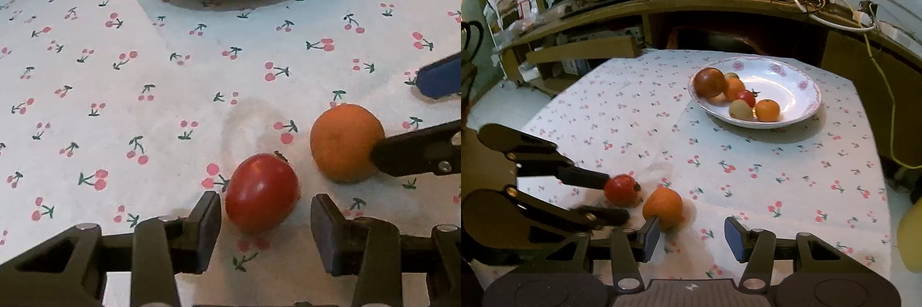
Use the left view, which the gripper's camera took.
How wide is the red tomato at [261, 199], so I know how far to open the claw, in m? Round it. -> About 0.03 m across.
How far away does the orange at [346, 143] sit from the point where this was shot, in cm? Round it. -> Looks like 16 cm.
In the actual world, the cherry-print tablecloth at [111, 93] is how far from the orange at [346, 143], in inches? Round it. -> About 6 in, straight-line.
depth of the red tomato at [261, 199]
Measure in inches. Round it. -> I'd say 6 in.
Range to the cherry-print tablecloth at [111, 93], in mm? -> 215 mm, roughly.
